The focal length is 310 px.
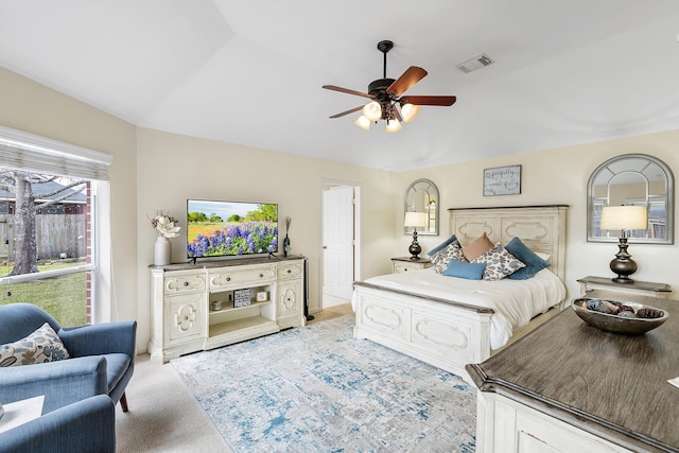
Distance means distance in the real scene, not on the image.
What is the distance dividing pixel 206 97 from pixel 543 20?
2827mm

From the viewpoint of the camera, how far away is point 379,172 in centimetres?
555

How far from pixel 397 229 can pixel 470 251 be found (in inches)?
74.8

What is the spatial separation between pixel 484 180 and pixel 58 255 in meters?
4.99

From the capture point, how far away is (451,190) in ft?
16.4

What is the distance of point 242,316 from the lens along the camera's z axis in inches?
157

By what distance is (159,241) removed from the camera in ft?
10.4

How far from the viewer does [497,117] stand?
3.67 m

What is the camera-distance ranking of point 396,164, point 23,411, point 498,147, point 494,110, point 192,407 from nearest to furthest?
point 23,411 → point 192,407 → point 494,110 → point 498,147 → point 396,164

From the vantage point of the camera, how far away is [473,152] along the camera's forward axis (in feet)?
14.8

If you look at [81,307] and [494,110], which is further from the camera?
[494,110]

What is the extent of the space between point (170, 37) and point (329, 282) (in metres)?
4.46

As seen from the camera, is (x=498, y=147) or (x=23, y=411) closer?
(x=23, y=411)

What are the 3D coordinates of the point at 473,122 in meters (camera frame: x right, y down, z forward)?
(1.67, -1.29, 3.86)

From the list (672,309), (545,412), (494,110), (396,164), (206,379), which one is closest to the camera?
(545,412)

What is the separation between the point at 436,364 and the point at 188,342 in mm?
2470

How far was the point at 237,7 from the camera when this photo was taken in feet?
6.70

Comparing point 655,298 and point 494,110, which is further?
point 494,110

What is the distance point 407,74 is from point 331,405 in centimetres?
236

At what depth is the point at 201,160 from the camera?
3.59 m

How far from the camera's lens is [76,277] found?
108 inches

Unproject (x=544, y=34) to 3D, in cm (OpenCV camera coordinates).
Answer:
(153, -143, 231)

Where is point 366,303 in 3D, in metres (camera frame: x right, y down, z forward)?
(0.31, 0.88, 3.53)
